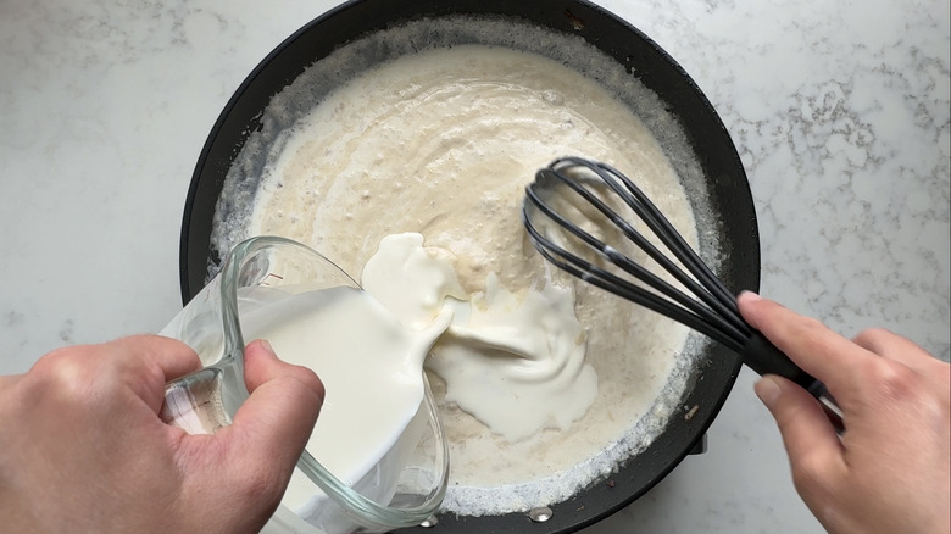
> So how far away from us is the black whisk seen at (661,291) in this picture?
49.9 cm or so.
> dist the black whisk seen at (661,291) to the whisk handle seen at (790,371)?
About 7.9 cm, straight-line.
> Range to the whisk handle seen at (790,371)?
Estimated at 44.6 cm.
